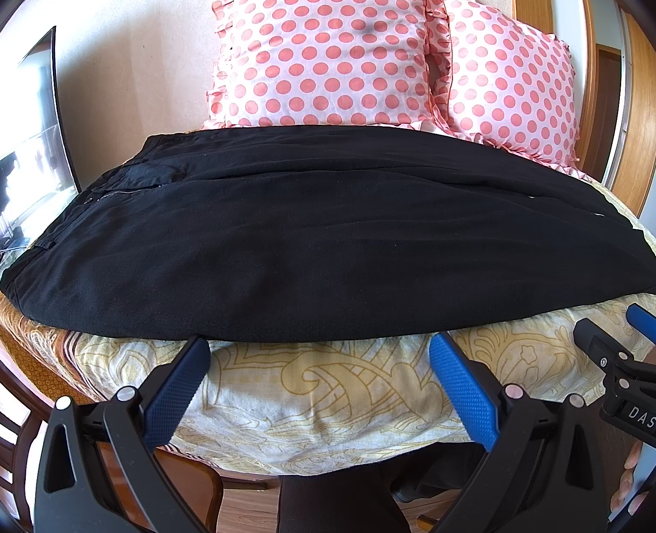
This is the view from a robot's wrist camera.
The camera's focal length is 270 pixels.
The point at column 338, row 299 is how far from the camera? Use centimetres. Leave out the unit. 12.8
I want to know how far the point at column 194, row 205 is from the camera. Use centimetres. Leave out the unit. 20.4
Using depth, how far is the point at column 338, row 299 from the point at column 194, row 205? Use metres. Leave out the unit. 0.158
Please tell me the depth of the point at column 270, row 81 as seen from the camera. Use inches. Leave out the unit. 15.4
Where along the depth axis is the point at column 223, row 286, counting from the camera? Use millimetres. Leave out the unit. 130
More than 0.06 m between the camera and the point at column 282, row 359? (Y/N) Y
